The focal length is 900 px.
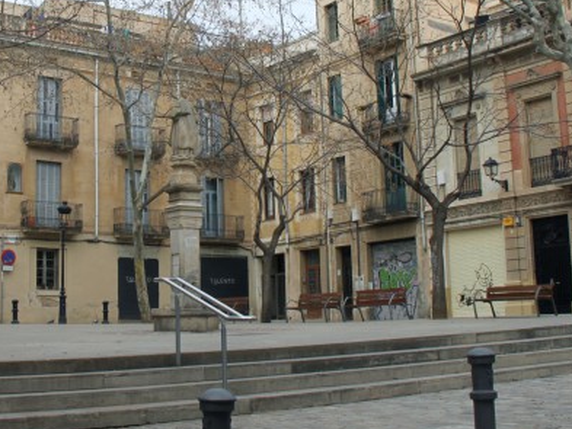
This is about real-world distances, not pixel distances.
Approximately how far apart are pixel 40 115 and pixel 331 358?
2669 cm

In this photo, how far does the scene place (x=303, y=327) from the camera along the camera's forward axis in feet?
63.2

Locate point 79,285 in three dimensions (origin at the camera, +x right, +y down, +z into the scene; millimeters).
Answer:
(-8192, 2832, 35209)

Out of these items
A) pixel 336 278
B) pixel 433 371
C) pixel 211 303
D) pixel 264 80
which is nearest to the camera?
pixel 211 303

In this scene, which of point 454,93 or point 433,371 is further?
point 454,93

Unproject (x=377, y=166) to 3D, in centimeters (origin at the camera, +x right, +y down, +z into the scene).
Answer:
(341, -182, 3404)

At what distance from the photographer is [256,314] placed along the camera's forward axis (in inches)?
1503

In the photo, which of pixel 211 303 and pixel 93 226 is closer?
pixel 211 303

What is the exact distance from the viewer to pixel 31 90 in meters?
34.4

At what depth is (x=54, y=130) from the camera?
117ft

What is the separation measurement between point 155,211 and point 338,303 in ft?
49.7

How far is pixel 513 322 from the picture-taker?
56.5 feet

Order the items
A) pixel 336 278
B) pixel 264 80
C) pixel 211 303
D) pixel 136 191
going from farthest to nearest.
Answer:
pixel 336 278, pixel 136 191, pixel 264 80, pixel 211 303

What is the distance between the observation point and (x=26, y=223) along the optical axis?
1334 inches

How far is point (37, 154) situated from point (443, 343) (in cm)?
2570

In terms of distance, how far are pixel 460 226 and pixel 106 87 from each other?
52.4 feet

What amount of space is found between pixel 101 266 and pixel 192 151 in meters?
19.7

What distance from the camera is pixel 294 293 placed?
38165mm

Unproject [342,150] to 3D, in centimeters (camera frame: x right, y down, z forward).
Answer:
(207, -237, 3329)

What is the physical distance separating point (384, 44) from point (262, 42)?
657 centimetres

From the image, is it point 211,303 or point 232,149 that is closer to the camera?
point 211,303

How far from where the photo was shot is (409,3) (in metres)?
26.8

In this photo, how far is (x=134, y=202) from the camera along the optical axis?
2701cm
